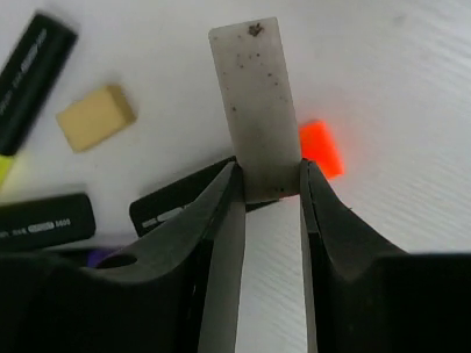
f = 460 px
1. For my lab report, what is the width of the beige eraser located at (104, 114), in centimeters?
I'd estimate 2.2 centimeters.
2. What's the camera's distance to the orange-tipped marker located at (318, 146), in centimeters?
About 20.1 centimeters from the camera.
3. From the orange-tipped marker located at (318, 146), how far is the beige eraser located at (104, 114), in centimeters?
It comes to 10.5 centimeters.
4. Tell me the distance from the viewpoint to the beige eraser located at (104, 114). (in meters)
0.222 meters, roughly.
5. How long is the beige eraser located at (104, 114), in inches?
Around 1.4 inches, longest side.
